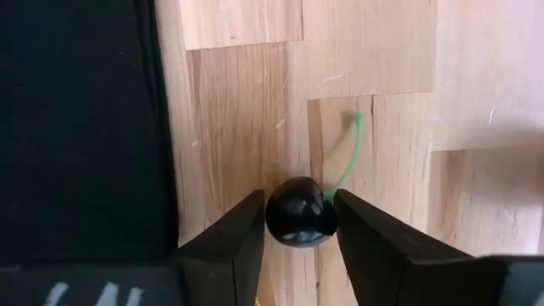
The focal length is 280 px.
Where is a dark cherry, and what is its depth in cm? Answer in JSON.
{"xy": [301, 217], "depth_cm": 9.6}
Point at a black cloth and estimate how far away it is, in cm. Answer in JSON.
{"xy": [87, 190], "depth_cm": 10.2}
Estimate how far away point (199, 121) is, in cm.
10.7
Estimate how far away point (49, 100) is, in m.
0.096
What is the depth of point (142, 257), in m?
0.107
